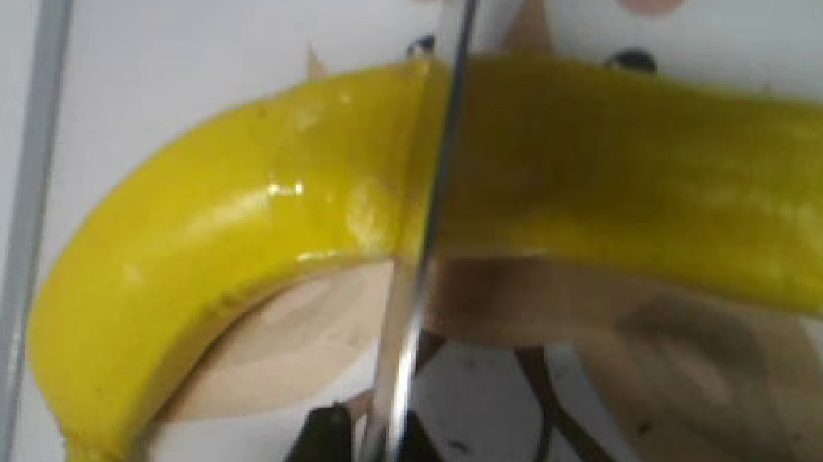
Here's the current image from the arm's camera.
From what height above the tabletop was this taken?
around 14.6 cm

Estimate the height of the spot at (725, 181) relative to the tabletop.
around 3.0 cm

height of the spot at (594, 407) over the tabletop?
around 0.0 cm

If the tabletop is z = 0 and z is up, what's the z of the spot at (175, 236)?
around 3.2 cm

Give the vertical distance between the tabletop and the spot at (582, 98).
around 3.3 cm

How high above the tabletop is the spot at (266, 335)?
around 0.0 cm

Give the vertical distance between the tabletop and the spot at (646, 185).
around 3.1 cm

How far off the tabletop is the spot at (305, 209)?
around 3.2 cm

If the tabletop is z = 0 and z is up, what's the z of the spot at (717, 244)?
around 2.8 cm

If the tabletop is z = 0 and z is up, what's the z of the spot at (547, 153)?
around 3.3 cm

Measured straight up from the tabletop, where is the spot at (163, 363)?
around 2.4 cm

